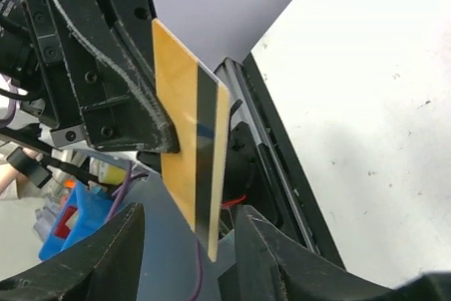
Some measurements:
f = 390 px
Prompt: gripper axis vs the gold credit card located at (195,99): inside 2 cm?
Response: nope

Prompt: Tell me whether the jaws would still fall short of the gold credit card located at (195,99) once pushed 4 cm along their axis.
Response: nope

